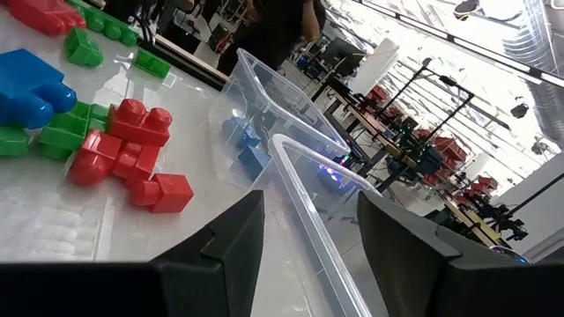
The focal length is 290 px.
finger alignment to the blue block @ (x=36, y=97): left 8.5 inches, then up 0.8 inches
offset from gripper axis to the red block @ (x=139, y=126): left 6.7 inches, then down 0.9 inches
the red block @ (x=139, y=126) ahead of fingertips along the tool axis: 8.7 inches
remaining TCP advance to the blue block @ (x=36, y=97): 5.7 inches
